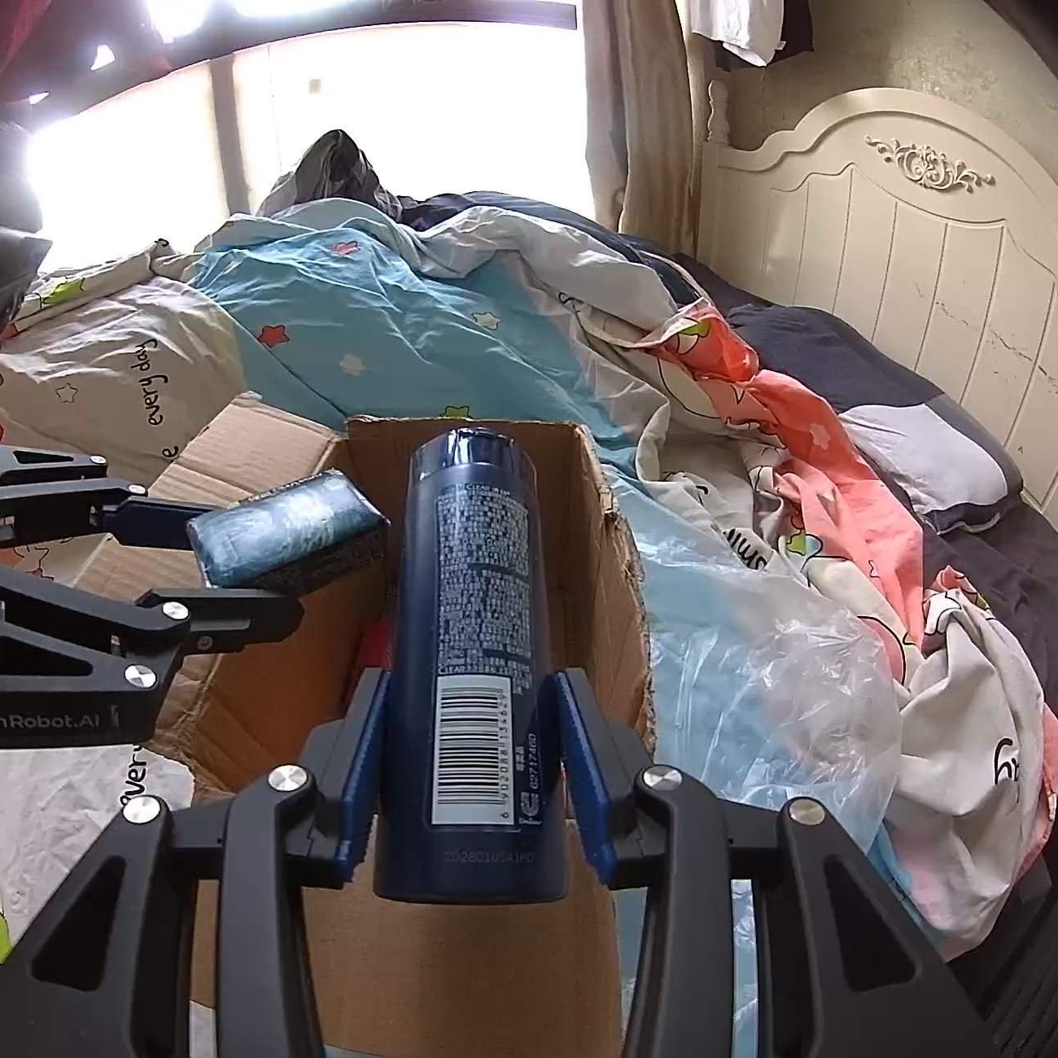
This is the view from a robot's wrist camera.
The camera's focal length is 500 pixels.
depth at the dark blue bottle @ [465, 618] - 112 mm.
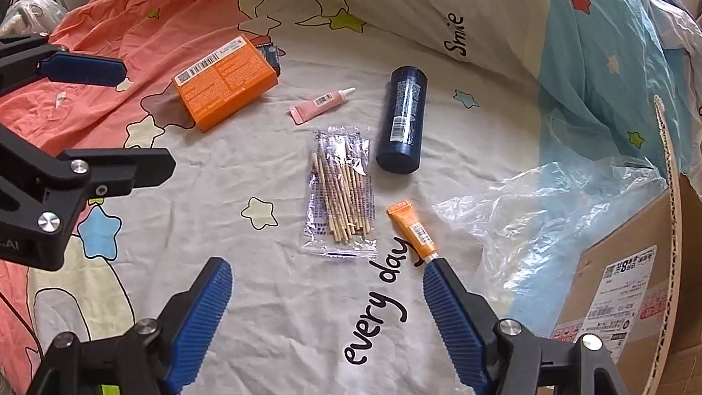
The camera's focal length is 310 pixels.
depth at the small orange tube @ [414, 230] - 259 mm.
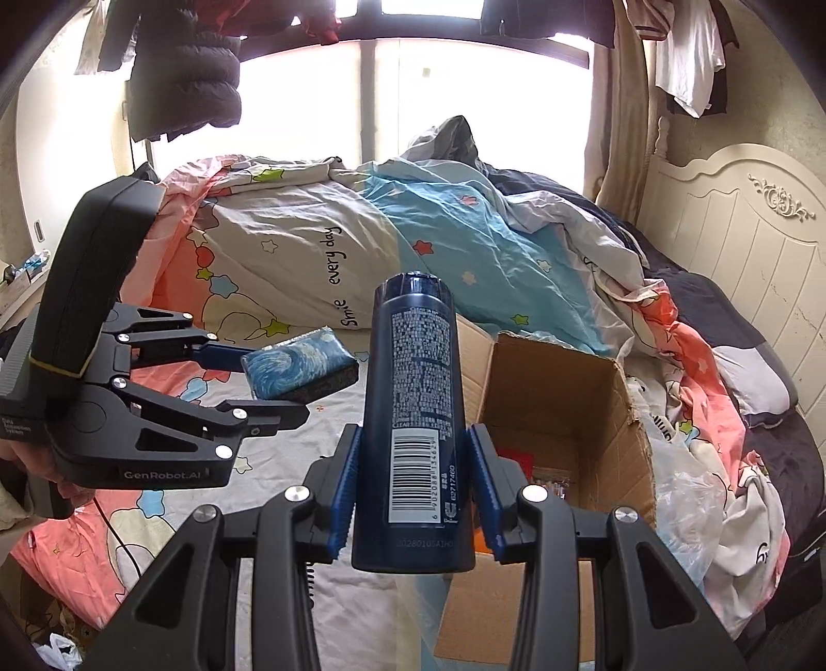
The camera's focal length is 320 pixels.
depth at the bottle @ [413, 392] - 112 mm.
